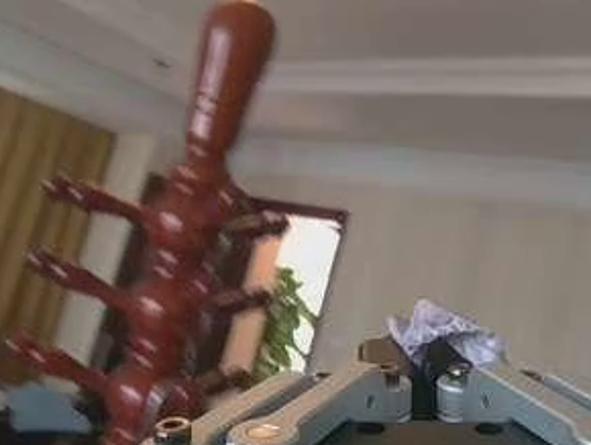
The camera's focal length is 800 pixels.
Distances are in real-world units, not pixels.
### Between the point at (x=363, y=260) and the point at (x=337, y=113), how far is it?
1.01 metres

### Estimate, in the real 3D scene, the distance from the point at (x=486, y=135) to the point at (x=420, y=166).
0.82 metres

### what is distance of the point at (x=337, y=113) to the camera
4.22 metres

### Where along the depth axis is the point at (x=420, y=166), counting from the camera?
4.68 metres

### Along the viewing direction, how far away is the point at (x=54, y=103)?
4.75 metres

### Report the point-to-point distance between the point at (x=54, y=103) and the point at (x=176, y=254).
4.13 metres

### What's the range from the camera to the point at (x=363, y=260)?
4.80 metres

